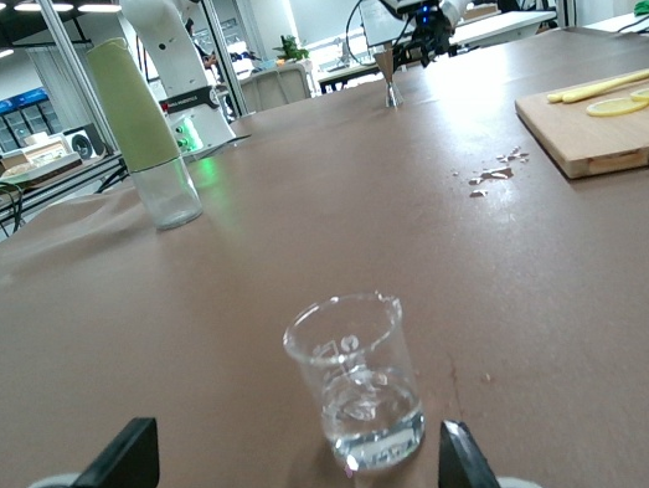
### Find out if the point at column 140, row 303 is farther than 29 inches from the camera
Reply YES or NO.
NO

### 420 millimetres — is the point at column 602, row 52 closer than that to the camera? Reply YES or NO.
NO

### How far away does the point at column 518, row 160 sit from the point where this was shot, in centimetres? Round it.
About 50 centimetres

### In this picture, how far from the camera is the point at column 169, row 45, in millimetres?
About 1061 millimetres

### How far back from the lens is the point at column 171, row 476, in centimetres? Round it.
About 22 centimetres

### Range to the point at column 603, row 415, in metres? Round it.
About 0.19 metres

